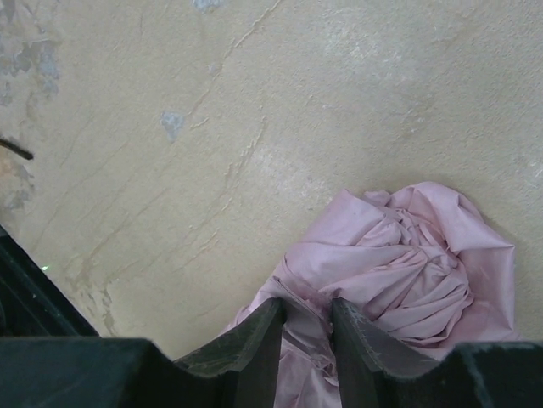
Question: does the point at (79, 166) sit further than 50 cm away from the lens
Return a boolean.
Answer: false

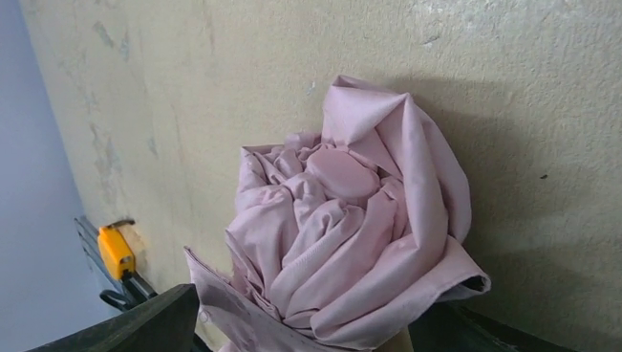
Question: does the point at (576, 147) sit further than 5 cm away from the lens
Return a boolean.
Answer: true

